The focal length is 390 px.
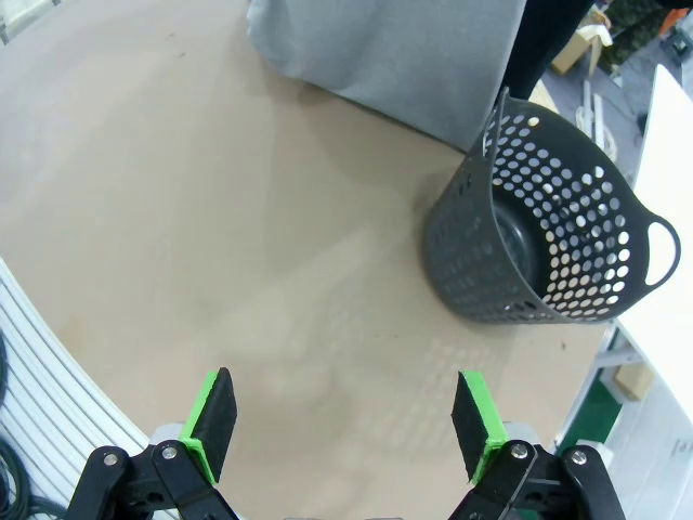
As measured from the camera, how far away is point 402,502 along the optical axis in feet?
1.412

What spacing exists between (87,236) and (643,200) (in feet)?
3.472

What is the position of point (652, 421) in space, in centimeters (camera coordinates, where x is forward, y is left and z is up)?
(131.8, -141.1, -69.9)

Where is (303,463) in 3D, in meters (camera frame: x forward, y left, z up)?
(0.418, 0.051, -0.224)

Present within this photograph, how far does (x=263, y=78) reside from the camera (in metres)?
0.534

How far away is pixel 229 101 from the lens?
512 mm

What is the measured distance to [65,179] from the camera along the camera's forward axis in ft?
1.411

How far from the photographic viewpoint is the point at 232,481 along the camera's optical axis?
394mm

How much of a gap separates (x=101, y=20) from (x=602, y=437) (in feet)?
6.618

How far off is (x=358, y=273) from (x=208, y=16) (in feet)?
1.682

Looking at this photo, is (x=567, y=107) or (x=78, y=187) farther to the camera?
(x=567, y=107)

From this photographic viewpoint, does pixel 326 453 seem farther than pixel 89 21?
No

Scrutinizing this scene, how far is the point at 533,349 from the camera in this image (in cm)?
52.3

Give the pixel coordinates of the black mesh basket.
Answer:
(541, 228)

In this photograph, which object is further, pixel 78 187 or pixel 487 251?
pixel 78 187

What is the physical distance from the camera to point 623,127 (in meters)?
1.991

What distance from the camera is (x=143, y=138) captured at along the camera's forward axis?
0.470 meters

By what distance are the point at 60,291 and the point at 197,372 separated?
209mm
